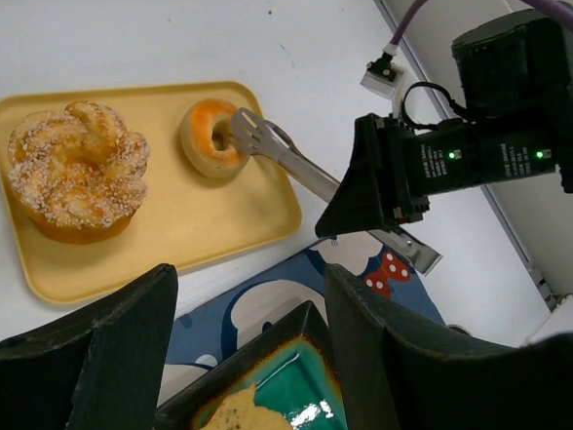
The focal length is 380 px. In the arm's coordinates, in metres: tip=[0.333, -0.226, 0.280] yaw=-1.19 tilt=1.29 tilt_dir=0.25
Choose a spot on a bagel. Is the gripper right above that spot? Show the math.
Bagel: at (79, 165)
Where the gripper would land: (152, 336)
Error right in the image ≈ -0.087 m
Error up in the image ≈ 0.140 m
Image right, in the arm's axes = (cos(yaw), sin(yaw)) = (cos(-1.19), sin(-1.19)) = (0.372, -0.928)
Image up, in the arm's axes = (-sin(yaw), cos(yaw)) = (0.928, 0.372)
Move = error right × image right + error up × image up = -0.087 × (0.372, -0.928) + 0.140 × (0.928, 0.372) = (0.098, 0.133) m
Target = tip + move = (0.333, -0.226) + (0.098, 0.133) = (0.431, -0.093) m
Distance to move = √(0.098² + 0.133²) = 0.165 m
Lined up (within 0.02 m)? 0.165 ≥ 0.02, so no
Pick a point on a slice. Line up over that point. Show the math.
Slice: at (244, 429)
Where the gripper would land: (152, 336)
Error right in the image ≈ 0.084 m
Error up in the image ≈ -0.082 m
Image right, in the arm's axes = (cos(yaw), sin(yaw)) = (cos(-1.19), sin(-1.19)) = (0.372, -0.928)
Image up, in the arm's axes = (-sin(yaw), cos(yaw)) = (0.928, 0.372)
Move = error right × image right + error up × image up = 0.084 × (0.372, -0.928) + (-0.082) × (0.928, 0.372) = (-0.045, -0.108) m
Target = tip + move = (0.333, -0.226) + (-0.045, -0.108) = (0.288, -0.334) m
Distance to move = √((-0.045)² + (-0.108)²) = 0.117 m
Lined up before the move (within 0.02 m)? 0.117 ≥ 0.02, so no
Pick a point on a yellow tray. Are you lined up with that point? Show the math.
Yellow tray: at (196, 219)
Where the gripper would land: (152, 336)
Error right in the image ≈ 0.035 m
Error up in the image ≈ 0.128 m
Image right, in the arm's axes = (cos(yaw), sin(yaw)) = (cos(-1.19), sin(-1.19)) = (0.372, -0.928)
Image up, in the arm's axes = (-sin(yaw), cos(yaw)) = (0.928, 0.372)
Move = error right × image right + error up × image up = 0.035 × (0.372, -0.928) + 0.128 × (0.928, 0.372) = (0.132, 0.015) m
Target = tip + move = (0.333, -0.226) + (0.132, 0.015) = (0.465, -0.211) m
Distance to move = √(0.132² + 0.015²) = 0.133 m
Lined up (within 0.02 m)? 0.133 ≥ 0.02, so no
